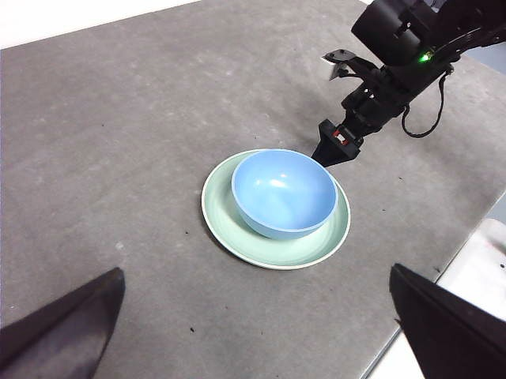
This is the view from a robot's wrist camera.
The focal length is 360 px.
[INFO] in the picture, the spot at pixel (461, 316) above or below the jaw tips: below
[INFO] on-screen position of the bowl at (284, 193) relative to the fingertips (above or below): above
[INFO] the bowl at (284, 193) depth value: 509 mm
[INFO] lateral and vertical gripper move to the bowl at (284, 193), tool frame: 35 mm right, then 112 mm down
